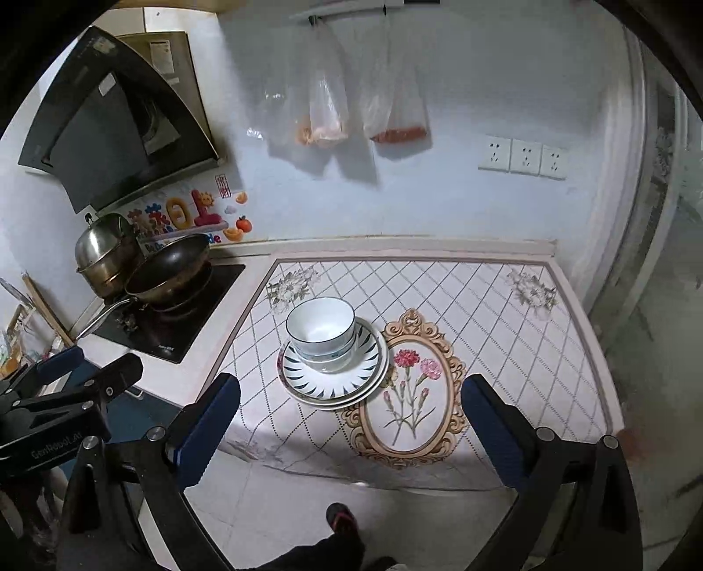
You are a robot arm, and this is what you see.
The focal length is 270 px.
Q1. is there a diamond-patterned tablecloth here
A1. Yes

Q2. What is the depth value of the spot at pixel (303, 260), in inches? Round it. Answer in a sentence.
A2. The spot at pixel (303, 260) has a depth from the camera of 32 in.

Q3. Estimate the true distance between the spot at pixel (322, 452) and the spot at pixel (471, 204). Report lengths in inches. Round it. Answer in a sentence.
A3. The actual distance between the spot at pixel (322, 452) and the spot at pixel (471, 204) is close to 27 in.

